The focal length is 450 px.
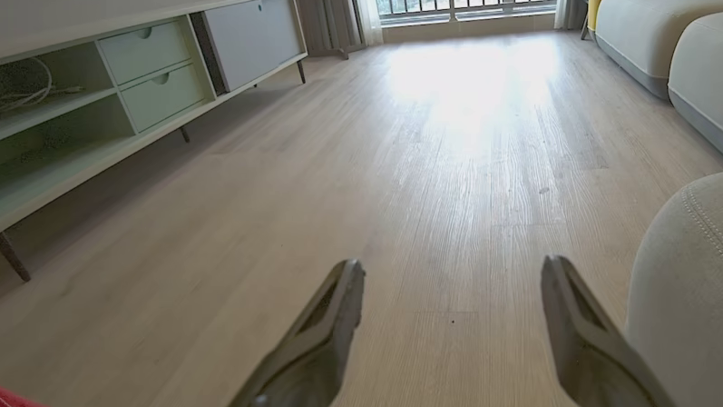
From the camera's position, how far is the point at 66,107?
1365 mm

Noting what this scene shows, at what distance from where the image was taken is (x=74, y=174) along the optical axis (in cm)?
137.8

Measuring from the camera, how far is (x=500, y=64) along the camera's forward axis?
249.6cm

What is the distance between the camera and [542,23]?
10.822ft

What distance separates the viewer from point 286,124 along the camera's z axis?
6.909ft

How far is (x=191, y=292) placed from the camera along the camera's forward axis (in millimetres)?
1080

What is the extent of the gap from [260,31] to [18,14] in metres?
0.915

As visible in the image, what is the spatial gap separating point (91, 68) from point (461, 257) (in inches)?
48.85

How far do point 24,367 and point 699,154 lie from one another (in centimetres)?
166.8

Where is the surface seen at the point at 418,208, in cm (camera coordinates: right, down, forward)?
(15.5, 1.4, 119.5)

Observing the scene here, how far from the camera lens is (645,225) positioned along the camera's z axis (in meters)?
0.904

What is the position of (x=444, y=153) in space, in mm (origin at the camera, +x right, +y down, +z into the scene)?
(281, -170, 1495)

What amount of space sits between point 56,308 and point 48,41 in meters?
0.694

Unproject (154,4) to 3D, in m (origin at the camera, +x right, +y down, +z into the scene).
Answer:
(-0.904, -0.883, 2.160)

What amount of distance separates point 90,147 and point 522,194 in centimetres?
133.6

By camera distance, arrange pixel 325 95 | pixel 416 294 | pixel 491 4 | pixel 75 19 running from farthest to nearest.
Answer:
pixel 491 4
pixel 325 95
pixel 75 19
pixel 416 294

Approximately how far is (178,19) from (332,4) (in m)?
1.874

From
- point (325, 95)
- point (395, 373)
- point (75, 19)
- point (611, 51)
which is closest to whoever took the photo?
point (395, 373)

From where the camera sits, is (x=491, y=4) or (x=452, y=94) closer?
(x=452, y=94)

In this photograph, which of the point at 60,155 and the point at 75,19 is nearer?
the point at 60,155

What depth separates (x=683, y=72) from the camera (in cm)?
122.2

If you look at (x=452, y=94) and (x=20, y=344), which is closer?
(x=20, y=344)

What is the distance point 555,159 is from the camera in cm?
128.7
